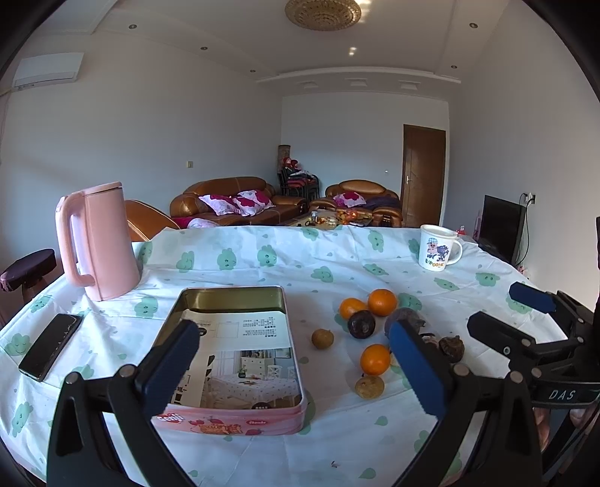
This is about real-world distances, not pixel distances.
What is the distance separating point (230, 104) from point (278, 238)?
11.939 feet

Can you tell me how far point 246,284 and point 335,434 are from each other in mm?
315

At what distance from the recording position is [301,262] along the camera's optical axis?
1.724 feet

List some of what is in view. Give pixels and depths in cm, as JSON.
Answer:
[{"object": "open tin", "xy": [232, 337], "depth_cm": 28.1}]

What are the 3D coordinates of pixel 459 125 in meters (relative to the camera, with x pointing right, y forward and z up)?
(2.876, 2.705, 2.279)

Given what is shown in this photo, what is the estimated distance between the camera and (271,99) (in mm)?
3955

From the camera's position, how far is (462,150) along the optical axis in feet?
8.95

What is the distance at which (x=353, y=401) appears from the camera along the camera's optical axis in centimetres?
19.2

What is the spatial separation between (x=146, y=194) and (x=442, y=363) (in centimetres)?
285.1

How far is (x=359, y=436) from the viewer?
152 millimetres

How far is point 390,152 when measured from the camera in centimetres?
383.1

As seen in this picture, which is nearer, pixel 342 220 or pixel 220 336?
pixel 220 336

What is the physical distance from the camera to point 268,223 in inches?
112.20

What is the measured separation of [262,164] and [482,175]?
3827 millimetres

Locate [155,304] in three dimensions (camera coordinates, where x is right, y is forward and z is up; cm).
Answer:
(-23.3, 33.1, -8.0)

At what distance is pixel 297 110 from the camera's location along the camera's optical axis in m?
4.26

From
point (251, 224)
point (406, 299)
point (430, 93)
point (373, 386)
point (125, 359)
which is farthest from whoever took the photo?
point (430, 93)

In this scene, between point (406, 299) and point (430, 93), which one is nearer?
point (406, 299)
